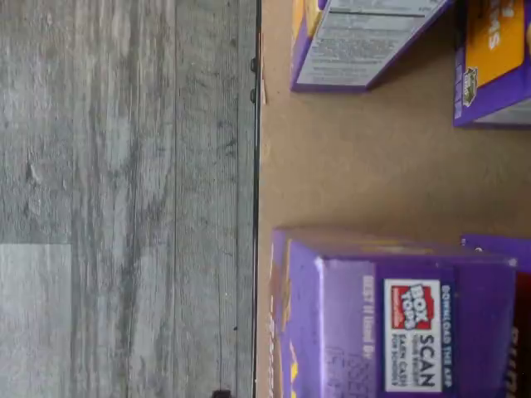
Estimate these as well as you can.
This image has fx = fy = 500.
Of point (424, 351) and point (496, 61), point (496, 61) is lower.
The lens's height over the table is 315 mm.
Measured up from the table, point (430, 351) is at 204 mm.
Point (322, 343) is 202 mm above the table.
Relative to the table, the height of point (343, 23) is 116 mm.
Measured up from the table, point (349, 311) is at 203 mm.
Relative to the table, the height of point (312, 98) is 0 mm.
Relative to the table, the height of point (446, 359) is 204 mm.
